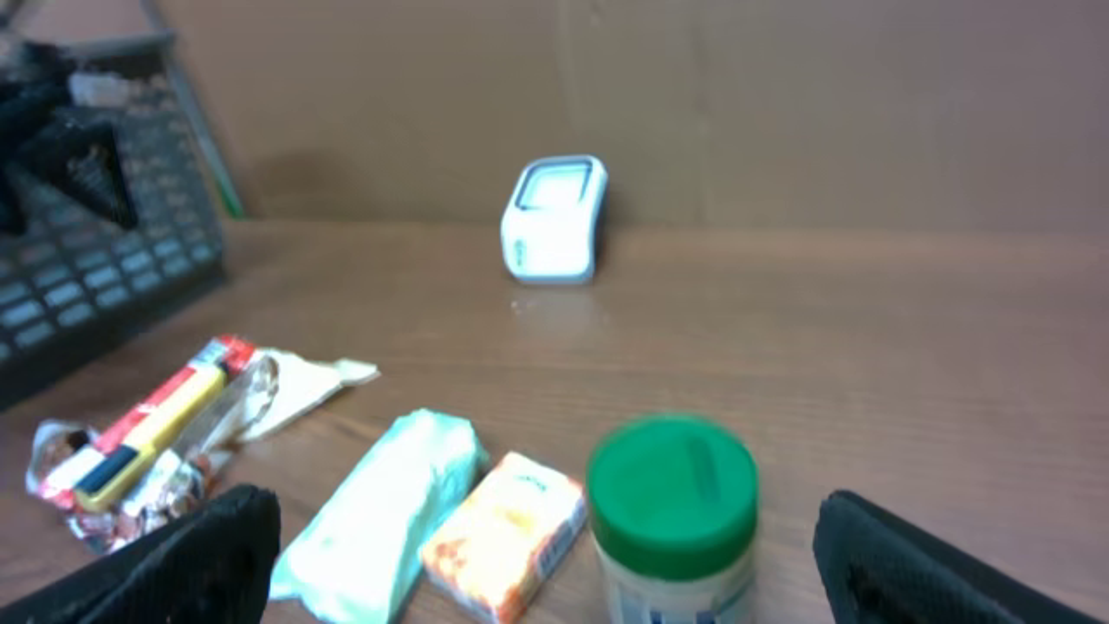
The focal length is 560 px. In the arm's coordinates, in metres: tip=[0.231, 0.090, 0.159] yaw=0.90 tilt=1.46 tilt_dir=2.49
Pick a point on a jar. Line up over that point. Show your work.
Jar: pixel (671, 487)
Spot straight below the gripper: below the image
Gap right in the image ≈ 0.030 m
Gap up in the image ≈ 0.081 m
Image right, in the arm's axes = (cos(yaw), sin(yaw)) = (cos(0.90), sin(0.90)) = (0.622, 0.783)
Image up, in the arm's axes = (-sin(yaw), cos(yaw)) = (-0.783, 0.622)
Move = gap right × image right + gap up × image up = 0.030 × (0.622, 0.783) + 0.081 × (-0.783, 0.622) = (-0.045, 0.074) m
Target = tip + move = (0.231, 0.090) + (-0.045, 0.074) = (0.186, 0.164) m
Distance to move = √((-0.045)² + 0.074²) = 0.087 m
Lined up before the move (within 0.02 m)? 0.087 ≥ 0.02, so no
